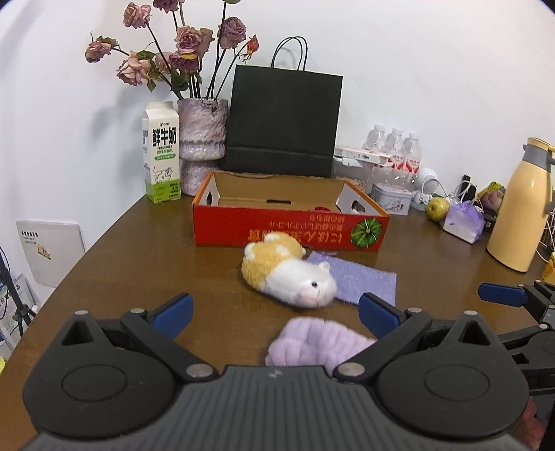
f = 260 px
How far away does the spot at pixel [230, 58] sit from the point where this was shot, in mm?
560 millimetres
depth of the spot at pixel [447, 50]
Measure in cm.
54.1 centimetres
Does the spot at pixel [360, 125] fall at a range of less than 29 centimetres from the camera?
no
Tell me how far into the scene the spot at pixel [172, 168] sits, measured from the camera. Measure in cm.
54.5 centimetres
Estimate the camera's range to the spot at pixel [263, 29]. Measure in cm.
53.0 centimetres
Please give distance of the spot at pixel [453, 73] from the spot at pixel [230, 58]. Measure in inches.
27.6 inches
